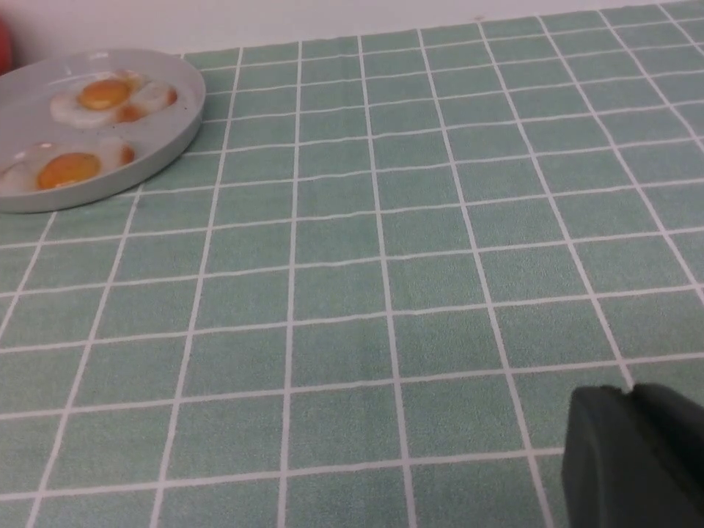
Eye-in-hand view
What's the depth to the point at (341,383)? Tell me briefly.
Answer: Looking through the camera, the point at (341,383) is about 28.9 centimeters away.
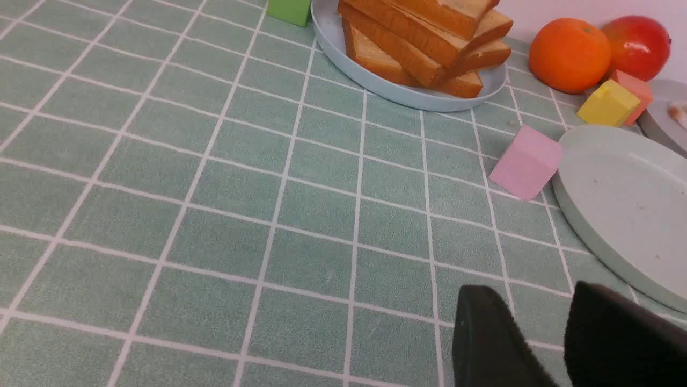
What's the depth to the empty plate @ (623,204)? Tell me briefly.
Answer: Looking through the camera, the empty plate @ (623,204) is about 38.4 centimeters away.
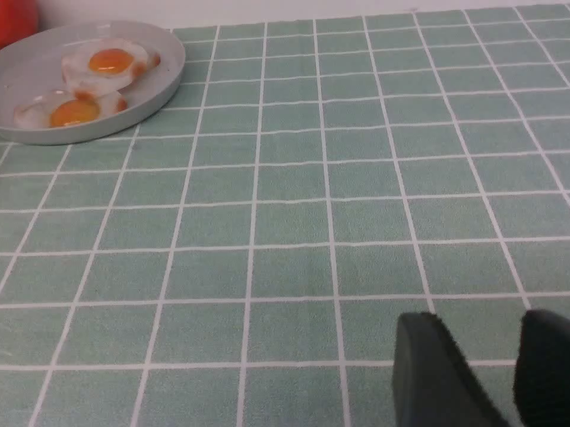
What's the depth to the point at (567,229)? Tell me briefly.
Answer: Looking through the camera, the point at (567,229) is about 31.9 centimeters away.
